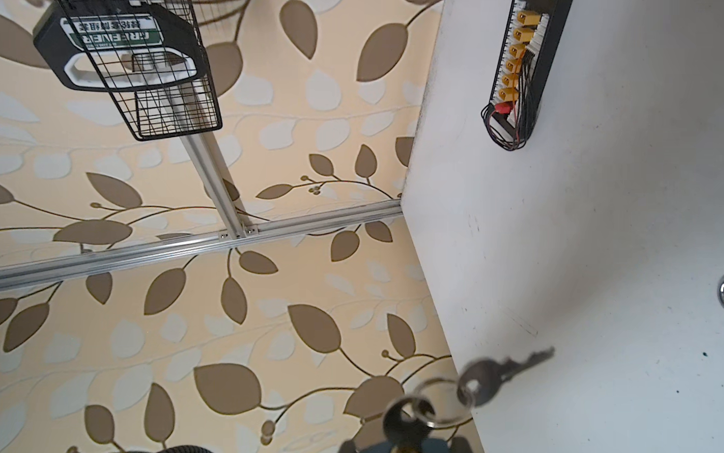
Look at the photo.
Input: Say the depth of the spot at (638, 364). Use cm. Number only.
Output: 27.3
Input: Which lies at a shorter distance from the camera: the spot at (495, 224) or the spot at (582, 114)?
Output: spot at (582, 114)
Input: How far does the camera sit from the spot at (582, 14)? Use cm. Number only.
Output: 28.7
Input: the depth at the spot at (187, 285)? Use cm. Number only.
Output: 88.5
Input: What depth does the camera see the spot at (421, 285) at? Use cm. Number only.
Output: 89.9
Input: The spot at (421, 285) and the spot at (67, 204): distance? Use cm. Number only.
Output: 75.1
